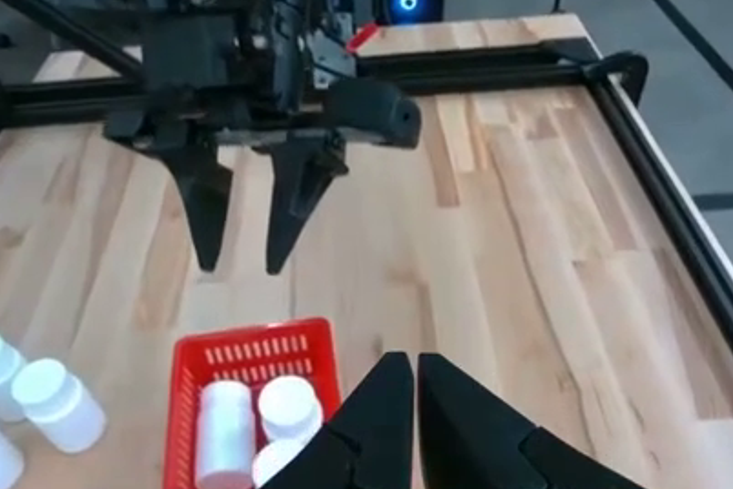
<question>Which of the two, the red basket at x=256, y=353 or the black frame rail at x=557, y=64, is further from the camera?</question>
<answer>the black frame rail</answer>
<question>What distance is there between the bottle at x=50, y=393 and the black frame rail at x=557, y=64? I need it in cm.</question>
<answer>65.5cm</answer>
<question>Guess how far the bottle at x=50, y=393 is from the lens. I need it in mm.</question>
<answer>392mm</answer>
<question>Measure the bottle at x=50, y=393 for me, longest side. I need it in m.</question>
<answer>0.075m</answer>
